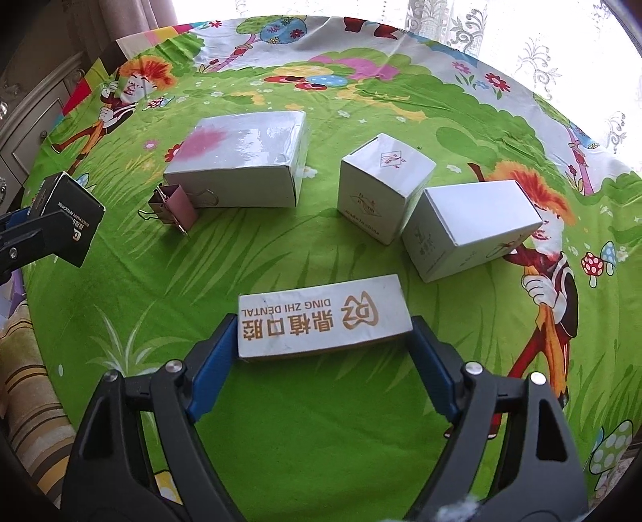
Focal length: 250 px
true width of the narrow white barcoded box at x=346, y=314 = 29 mm
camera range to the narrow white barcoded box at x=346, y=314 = 107 mm
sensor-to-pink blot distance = 143 mm
